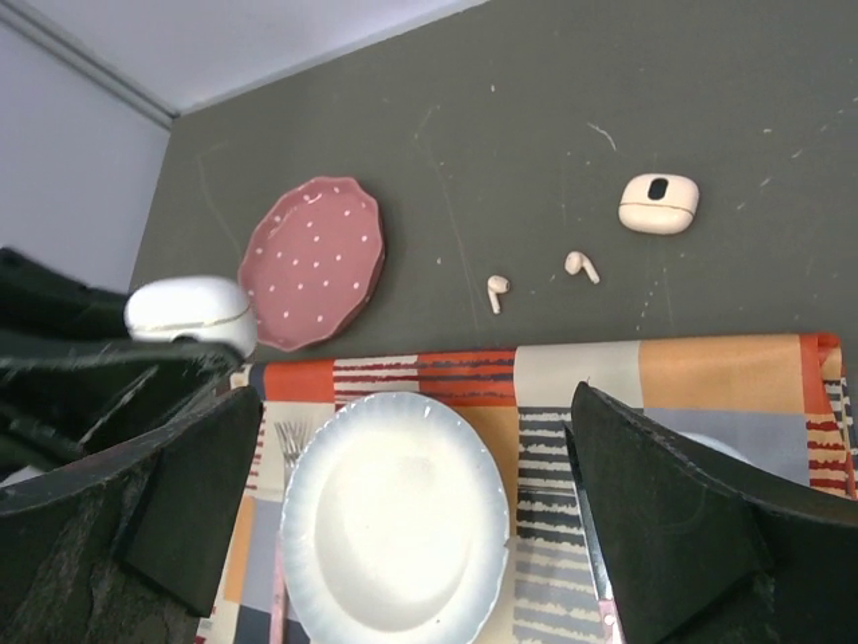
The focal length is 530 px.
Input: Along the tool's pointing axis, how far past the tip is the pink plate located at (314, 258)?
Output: 34 cm ahead.
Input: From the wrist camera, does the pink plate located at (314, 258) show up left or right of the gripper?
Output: I'm going with left.
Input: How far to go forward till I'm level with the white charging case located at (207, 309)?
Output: Roughly 7 cm.
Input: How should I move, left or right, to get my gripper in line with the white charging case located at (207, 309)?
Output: left
